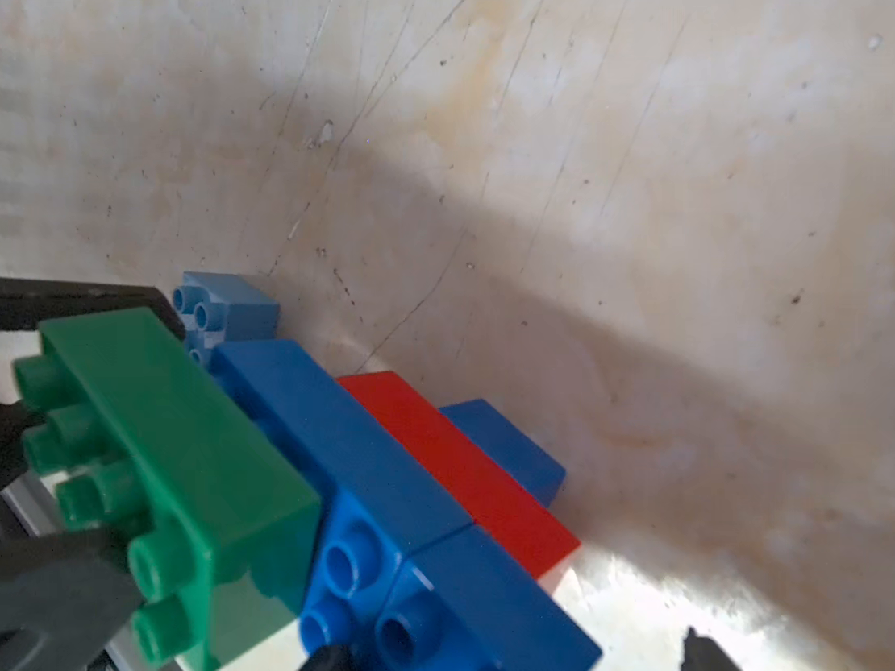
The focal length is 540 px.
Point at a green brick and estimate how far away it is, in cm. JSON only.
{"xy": [179, 474], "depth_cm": 8.8}
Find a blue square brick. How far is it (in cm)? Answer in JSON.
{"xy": [485, 656], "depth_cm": 8.3}
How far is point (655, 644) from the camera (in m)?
0.13
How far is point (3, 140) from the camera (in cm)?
35.1
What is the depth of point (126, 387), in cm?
9.8
